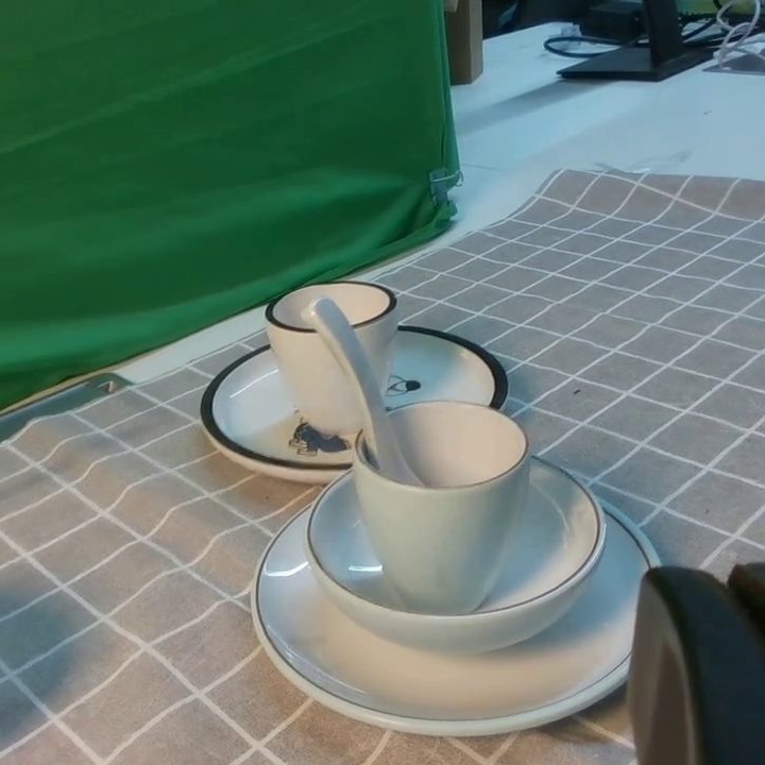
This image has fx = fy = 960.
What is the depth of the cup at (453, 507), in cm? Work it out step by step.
Actual size ≈ 6.7 cm
Edges: (359, 507), (524, 507)
Size in the image = 524 - 359 = 165 px
Distance from the camera = focal length × actual size / size in the image = 960 × 6.7 / 165 = 39.0 cm
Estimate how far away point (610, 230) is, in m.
0.878
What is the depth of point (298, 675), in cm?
38.6
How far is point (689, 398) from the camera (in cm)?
59.5
